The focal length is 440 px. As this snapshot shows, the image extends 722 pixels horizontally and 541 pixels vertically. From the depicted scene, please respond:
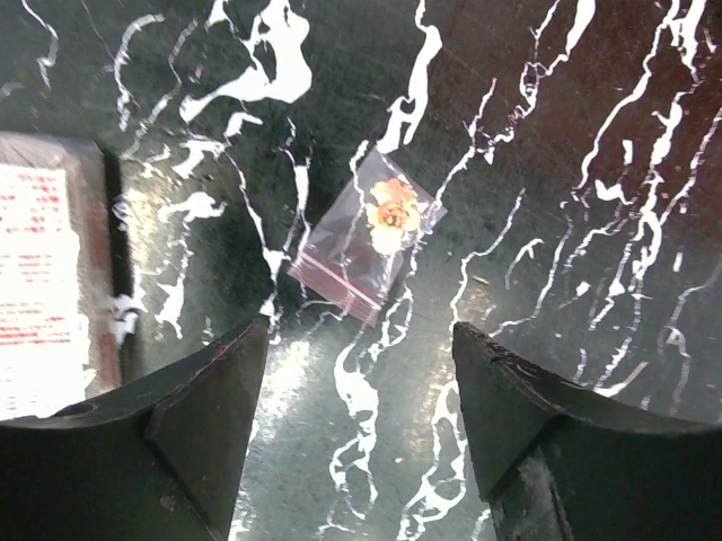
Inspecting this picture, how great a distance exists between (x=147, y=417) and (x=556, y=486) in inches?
2.61

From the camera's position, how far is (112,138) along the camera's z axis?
0.151m

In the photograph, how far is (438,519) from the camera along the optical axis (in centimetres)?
22.4

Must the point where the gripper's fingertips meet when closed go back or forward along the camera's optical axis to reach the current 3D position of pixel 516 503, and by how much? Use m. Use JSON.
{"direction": "back", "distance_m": 0.062}

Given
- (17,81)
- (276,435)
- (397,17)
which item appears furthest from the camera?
(276,435)

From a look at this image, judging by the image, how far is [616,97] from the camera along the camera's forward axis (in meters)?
0.198

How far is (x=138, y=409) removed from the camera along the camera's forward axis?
0.237 feet

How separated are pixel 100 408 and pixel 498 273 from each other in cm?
16.8

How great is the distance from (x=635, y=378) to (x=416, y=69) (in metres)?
0.199

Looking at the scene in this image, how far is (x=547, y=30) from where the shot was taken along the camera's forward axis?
183mm

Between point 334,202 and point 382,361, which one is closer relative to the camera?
point 334,202

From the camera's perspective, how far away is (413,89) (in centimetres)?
17.4

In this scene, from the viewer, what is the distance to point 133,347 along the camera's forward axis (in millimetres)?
168

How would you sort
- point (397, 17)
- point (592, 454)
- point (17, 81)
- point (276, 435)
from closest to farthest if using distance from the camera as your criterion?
point (592, 454), point (17, 81), point (397, 17), point (276, 435)

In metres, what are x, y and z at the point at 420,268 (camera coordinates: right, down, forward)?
(0.025, -0.003, 0.191)

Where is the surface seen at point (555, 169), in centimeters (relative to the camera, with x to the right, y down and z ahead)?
(8.7, -4.8, 19.8)

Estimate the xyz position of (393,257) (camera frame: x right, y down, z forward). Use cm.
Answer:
(1.3, -0.7, 18.7)

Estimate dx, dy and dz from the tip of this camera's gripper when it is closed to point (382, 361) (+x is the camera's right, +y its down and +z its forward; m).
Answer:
(0.011, 0.019, 0.047)

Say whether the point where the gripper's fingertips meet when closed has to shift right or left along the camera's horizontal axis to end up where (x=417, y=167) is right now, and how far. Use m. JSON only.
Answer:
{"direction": "right", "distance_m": 0.025}

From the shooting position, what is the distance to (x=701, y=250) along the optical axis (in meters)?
0.230

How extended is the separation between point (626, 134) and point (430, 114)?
0.099 m

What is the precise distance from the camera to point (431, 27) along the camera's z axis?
0.561 ft

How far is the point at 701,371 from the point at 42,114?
0.337 metres

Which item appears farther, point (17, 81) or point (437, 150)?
point (437, 150)

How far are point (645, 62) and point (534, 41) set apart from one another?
0.195 ft

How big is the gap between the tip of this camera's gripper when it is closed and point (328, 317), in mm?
38

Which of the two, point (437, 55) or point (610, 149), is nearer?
point (437, 55)
